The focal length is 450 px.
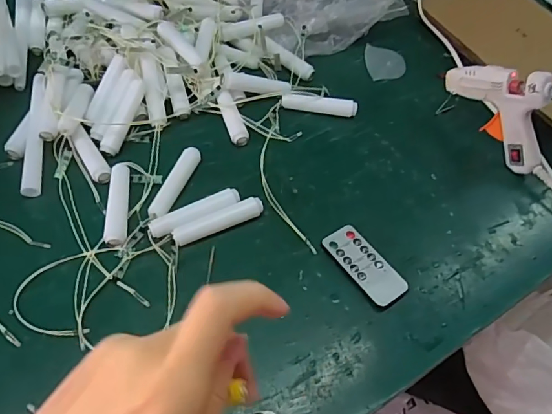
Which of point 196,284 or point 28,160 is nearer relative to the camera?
point 196,284

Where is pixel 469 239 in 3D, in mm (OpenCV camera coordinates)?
(196, 32, 457)

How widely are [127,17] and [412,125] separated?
1.272 feet

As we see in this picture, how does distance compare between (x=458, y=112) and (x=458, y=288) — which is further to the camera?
(x=458, y=112)

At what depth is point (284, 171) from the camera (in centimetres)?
48.6

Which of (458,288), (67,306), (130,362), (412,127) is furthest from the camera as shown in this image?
(412,127)

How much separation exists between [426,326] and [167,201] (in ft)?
0.87

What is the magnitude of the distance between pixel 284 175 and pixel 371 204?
0.315 feet

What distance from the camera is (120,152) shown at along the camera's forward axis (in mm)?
482

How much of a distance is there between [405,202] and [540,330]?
395 mm

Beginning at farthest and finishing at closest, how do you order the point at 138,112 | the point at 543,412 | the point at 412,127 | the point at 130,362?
the point at 543,412 > the point at 412,127 > the point at 138,112 > the point at 130,362

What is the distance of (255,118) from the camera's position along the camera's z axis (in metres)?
0.53

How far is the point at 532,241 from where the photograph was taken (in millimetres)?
459

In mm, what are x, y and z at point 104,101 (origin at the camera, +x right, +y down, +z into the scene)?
(-190, -117, 498)

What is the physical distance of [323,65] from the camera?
0.61 m

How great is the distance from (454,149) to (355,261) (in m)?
0.22

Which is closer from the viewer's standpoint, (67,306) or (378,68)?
(67,306)

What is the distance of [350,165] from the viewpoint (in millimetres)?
503

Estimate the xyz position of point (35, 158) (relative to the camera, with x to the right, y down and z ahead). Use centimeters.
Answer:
(-24.2, -4.8, 45.3)

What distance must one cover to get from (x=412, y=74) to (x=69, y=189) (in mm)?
456

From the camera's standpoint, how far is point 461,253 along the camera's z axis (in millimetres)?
446

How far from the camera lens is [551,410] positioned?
1.983 ft

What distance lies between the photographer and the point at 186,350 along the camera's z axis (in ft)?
0.54
